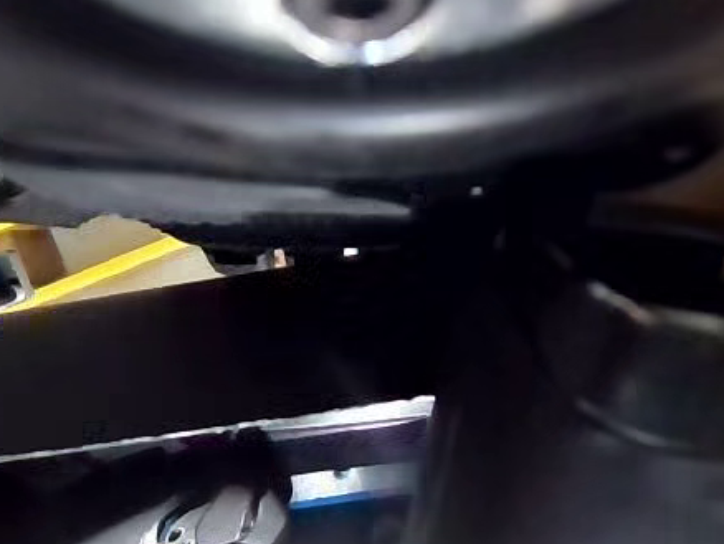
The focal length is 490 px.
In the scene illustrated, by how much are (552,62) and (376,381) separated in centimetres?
5.5

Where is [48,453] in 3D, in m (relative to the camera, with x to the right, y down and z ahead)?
(-0.051, 0.030, 0.075)

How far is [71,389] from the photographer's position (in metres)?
0.085

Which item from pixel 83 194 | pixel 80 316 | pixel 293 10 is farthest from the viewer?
pixel 80 316

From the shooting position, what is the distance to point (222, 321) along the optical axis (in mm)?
95

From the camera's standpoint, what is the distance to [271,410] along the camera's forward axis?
0.082m

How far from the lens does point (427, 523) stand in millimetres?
64

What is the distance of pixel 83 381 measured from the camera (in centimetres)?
8.7

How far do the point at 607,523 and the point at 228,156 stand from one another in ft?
0.169

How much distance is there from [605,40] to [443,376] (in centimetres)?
4.0

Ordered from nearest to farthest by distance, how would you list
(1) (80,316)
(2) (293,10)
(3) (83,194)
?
(2) (293,10)
(3) (83,194)
(1) (80,316)

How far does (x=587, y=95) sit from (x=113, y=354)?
0.284ft

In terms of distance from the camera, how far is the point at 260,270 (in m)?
0.117

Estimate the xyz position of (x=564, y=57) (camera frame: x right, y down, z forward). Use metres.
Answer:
(0.018, -0.019, 0.048)

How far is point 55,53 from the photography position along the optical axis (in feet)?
0.161

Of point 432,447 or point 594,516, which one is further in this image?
point 432,447

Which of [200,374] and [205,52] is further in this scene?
[200,374]

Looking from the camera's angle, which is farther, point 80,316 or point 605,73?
point 80,316

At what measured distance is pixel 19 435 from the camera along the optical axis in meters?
0.078

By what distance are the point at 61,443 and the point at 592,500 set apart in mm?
77

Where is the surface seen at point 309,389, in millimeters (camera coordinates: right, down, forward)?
(-9, 21, 84)

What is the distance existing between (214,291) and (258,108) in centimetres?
6.0

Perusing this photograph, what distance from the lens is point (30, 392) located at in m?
0.086
